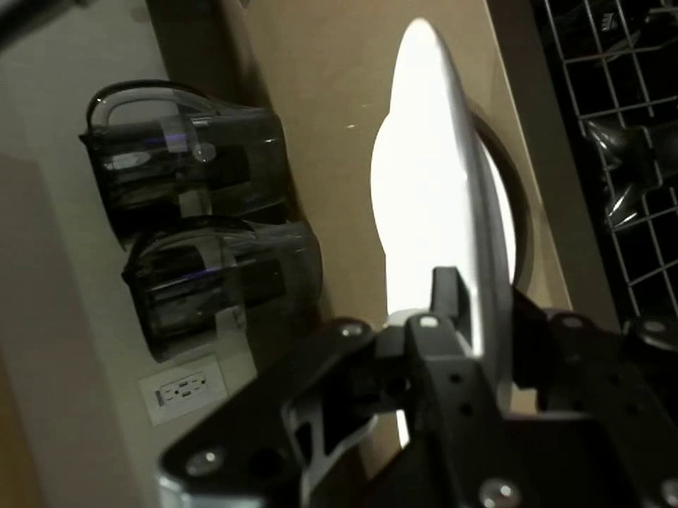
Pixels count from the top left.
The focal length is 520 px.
Q: What distance separates the spot at (49, 484) from the camera? Round it.
A: 78 cm
Q: What's the distance from my viewpoint to the spot at (253, 157)? Round it.
A: 78 cm
Q: Need the closer of the spot at (10, 111) and the spot at (330, 99) to the camera.
A: the spot at (330, 99)
Q: From this vantage point, how far off is the spot at (318, 116)? Round it.
A: 64 cm
